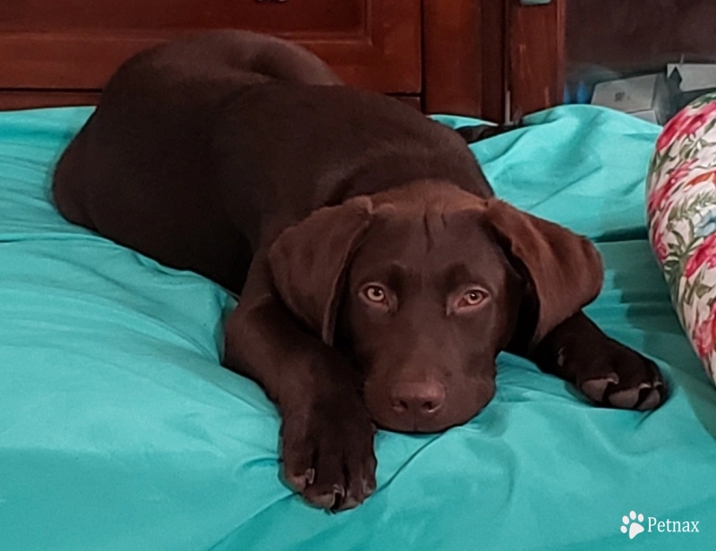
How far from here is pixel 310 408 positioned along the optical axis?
144 centimetres

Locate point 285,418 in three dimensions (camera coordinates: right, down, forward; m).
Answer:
(-0.09, 0.17, 1.46)

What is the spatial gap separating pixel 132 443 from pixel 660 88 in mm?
2168

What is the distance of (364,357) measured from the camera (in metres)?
1.56

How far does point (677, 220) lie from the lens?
1814mm

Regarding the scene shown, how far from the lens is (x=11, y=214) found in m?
2.37

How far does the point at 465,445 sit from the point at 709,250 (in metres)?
0.50

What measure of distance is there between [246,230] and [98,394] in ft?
2.03

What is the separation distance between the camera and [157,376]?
1.54 m

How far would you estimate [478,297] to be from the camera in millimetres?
1554

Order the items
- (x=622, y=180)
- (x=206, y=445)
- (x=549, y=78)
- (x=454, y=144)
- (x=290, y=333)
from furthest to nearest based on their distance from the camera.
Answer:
(x=549, y=78) → (x=622, y=180) → (x=454, y=144) → (x=290, y=333) → (x=206, y=445)

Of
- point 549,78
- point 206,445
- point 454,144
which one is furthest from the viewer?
point 549,78

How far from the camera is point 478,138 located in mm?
2855

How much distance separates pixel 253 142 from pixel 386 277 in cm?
58

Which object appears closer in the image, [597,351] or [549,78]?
[597,351]

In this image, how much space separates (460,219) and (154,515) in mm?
570

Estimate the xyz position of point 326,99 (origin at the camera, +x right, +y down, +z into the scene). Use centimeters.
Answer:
(-5, -30, 205)

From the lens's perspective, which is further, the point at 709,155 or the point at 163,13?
the point at 163,13

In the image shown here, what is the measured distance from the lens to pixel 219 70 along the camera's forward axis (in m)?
2.33

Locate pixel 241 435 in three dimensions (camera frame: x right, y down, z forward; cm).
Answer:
(-14, 19, 143)

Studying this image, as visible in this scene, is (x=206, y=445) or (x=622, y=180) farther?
(x=622, y=180)

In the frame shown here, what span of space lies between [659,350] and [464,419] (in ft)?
1.28

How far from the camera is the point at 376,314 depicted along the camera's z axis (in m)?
1.55
